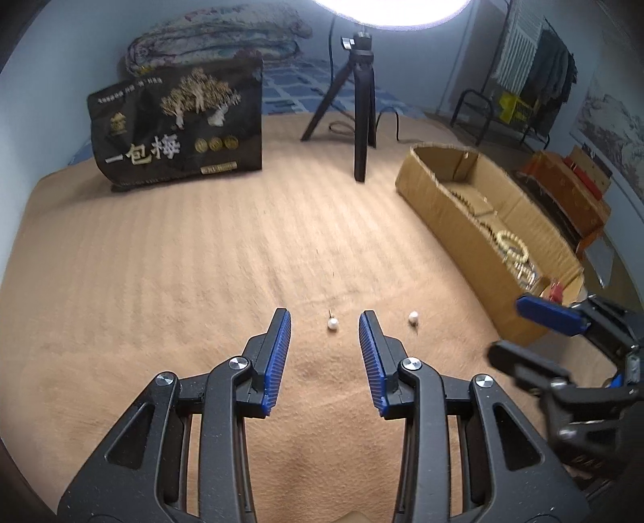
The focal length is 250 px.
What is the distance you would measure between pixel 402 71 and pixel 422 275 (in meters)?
1.869

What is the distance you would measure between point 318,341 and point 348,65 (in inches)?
12.71

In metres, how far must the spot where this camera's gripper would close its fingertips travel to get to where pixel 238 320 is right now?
0.084

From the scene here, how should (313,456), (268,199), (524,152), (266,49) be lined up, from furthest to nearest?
1. (524,152)
2. (266,49)
3. (268,199)
4. (313,456)

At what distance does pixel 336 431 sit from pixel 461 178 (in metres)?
0.395

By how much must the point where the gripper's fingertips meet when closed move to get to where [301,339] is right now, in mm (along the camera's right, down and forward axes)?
(-16, 29, 48)

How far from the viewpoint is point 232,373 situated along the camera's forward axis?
0.071 m

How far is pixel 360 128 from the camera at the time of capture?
0.963 feet

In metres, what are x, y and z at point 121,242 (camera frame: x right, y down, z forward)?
(-0.218, -0.012, 0.204)

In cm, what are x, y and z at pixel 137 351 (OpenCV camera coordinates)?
(-14.7, 7.7, 14.5)

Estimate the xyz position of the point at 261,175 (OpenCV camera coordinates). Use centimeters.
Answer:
(-7.8, -10.0, 29.8)

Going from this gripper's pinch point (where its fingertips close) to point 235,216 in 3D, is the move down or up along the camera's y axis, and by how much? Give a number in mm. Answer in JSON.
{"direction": "up", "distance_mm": 74}

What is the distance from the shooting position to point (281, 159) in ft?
1.076

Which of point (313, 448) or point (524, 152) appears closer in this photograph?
point (313, 448)

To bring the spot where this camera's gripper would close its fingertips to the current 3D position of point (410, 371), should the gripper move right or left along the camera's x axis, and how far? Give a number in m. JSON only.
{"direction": "right", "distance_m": 0.030}

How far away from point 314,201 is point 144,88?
0.254 meters

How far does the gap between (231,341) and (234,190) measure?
179 millimetres

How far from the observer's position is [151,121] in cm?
21.2

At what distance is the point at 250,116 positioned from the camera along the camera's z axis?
24.9 centimetres

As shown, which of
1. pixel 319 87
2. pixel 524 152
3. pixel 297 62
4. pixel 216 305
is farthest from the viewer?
pixel 524 152

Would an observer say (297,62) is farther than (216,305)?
Yes

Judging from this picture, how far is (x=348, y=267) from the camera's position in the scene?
0.741 feet

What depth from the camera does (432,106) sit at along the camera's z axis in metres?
1.711

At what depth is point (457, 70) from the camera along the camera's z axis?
56.05 inches

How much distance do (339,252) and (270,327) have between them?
14.2 cm

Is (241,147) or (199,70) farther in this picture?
(241,147)

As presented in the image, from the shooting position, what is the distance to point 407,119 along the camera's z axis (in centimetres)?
53.3
